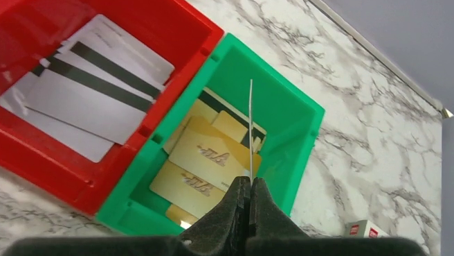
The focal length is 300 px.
Should the jaws be shifted right to match up with the green plastic bin @ (288, 114)? (Y/N)

Y

How far is the card @ (180, 186) displaced sideways from the gripper fingers? A rough figure will do. Say it as you would aloud.

sixty-nine millimetres left

Does the TCP fall short of the green plastic bin @ (288, 114) after 200 millimetres along its heading? (Y/N)

N

